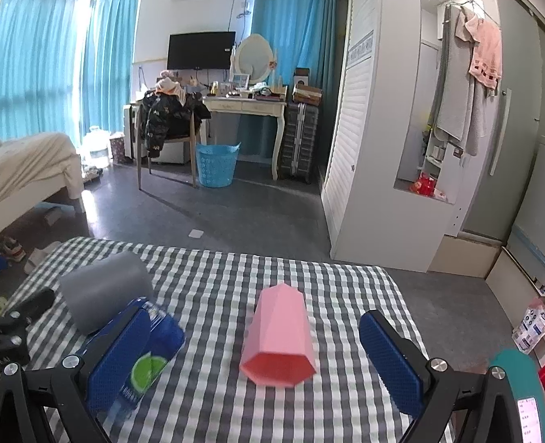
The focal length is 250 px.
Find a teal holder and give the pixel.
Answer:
(529, 415)

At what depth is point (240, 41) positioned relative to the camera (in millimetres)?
2051

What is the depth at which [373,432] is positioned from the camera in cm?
15.9

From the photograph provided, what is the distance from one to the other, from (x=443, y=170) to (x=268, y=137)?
1.748 metres

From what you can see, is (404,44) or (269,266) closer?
(269,266)

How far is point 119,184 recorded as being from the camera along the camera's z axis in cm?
183.0

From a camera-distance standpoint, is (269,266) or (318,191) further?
(318,191)

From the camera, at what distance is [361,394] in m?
0.198

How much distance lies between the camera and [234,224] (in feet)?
4.896

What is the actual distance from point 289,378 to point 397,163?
41.16 inches

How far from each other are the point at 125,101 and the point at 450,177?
3350mm

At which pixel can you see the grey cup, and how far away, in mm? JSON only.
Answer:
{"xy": [106, 295], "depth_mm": 205}

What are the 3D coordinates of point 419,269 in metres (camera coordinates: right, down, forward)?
(0.853, 0.263, 1.253)

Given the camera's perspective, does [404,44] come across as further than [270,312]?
Yes

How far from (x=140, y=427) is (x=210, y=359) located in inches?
4.03

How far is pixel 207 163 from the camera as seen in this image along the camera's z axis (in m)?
1.844

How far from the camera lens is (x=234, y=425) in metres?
0.161

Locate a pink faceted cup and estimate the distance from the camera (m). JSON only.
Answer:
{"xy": [280, 342], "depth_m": 0.188}

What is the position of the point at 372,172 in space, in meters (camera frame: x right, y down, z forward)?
(0.441, -0.220, 1.031)

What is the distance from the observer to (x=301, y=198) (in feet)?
6.434
